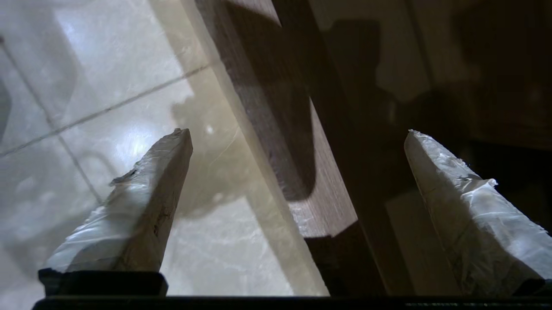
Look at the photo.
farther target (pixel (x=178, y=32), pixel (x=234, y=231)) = pixel (x=234, y=231)
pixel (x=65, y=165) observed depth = 472 millimeters
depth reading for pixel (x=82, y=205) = 487 millimeters
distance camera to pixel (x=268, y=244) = 565 millimeters
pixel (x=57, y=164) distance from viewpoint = 470 millimeters
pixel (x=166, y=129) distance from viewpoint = 484 millimeters
